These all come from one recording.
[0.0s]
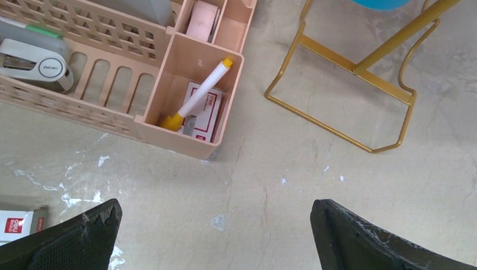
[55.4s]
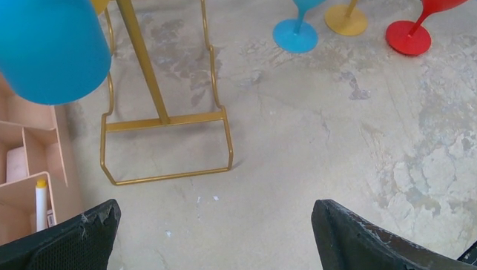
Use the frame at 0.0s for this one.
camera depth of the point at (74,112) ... 282 mm
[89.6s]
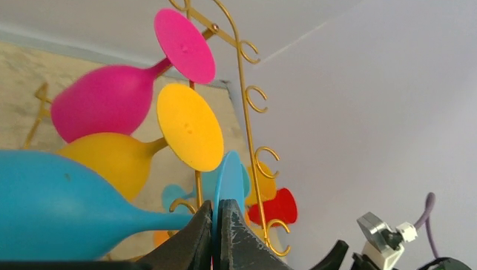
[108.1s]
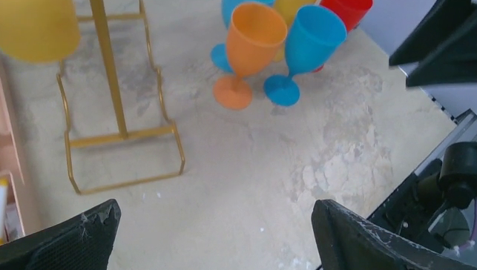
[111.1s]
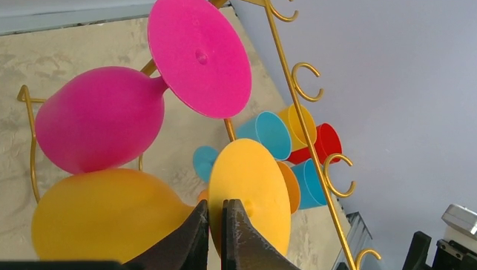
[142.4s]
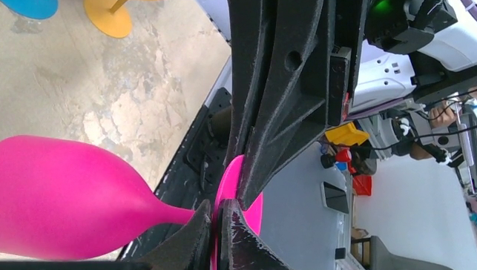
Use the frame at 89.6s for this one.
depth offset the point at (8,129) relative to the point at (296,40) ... -498 mm
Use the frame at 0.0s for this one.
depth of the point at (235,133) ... 352 mm
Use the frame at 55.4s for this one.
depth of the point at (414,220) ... 400 mm
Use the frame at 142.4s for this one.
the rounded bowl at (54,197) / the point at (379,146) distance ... 1425 mm
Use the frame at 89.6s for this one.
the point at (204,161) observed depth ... 249 mm
